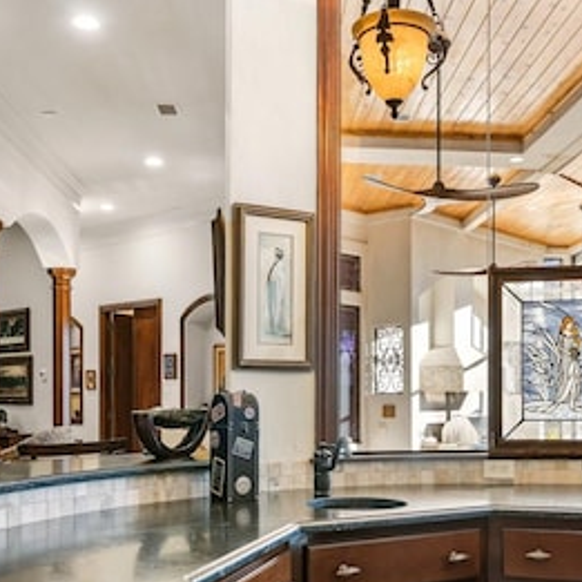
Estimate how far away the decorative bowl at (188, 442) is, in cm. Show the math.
Edges: (133, 425), (208, 425)
Real span ≈ 26.0 cm
Span in the image = 208 − 133 = 75 px
Focal length ≈ 820 px
Depth = focal length × real span / span in the image = 820 × 26.0 / 75 = 284.3 cm
